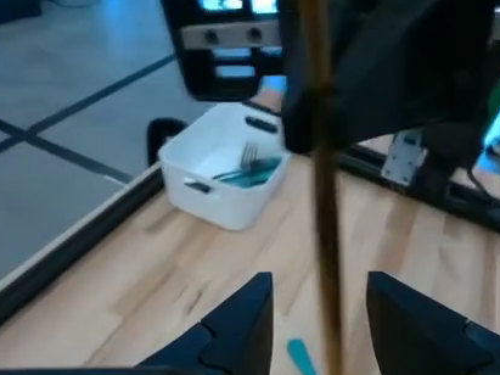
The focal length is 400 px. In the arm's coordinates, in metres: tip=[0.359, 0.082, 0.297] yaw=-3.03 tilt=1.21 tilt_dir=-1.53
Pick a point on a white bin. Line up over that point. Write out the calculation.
White bin: pixel (211, 192)
Where the gripper would land: below the picture
Gap right in the picture ≈ -0.064 m
Gap up in the picture ≈ 0.354 m
Picture right, in the arm's axes = (cos(yaw), sin(yaw)) = (cos(-3.03), sin(-3.03)) = (-0.994, -0.111)
Picture up, in the arm's axes = (-sin(yaw), cos(yaw)) = (0.111, -0.994)
Move = gap right * picture right + gap up * picture up = -0.064 * (-0.994, -0.111) + 0.354 * (0.111, -0.994) = (0.103, -0.345) m
Goal = tip + move = (0.359, 0.082) + (0.103, -0.345) = (0.462, -0.263) m
Length of the move = sqrt(0.103^2 + (-0.345)^2) = 0.360 m
Lined up before moving (within 0.02 m)? 0.360 >= 0.02, so no
